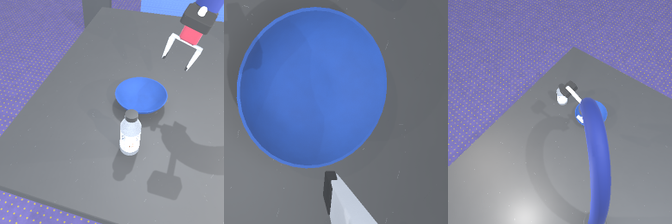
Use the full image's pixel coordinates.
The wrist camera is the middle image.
> The bowl seen at (x=311, y=87) to pixel (x=397, y=147), how far? In cm, please. Answer in a sentence.
The 3D distance between the bowl seen at (x=311, y=87) and pixel (x=397, y=147) comes to 14.6 centimetres.
> Would you say the bowl seen at (x=311, y=87) or pixel (x=397, y=147) is farther from the camera? Answer in a sentence.
Measured from the camera, the farther of the bowl seen at (x=311, y=87) and pixel (x=397, y=147) is pixel (x=397, y=147).
> What's the camera's distance to pixel (x=234, y=40)? In cm, please. Answer in a sentence.
The z-distance from the camera to pixel (x=234, y=40) is 27.3 centimetres.
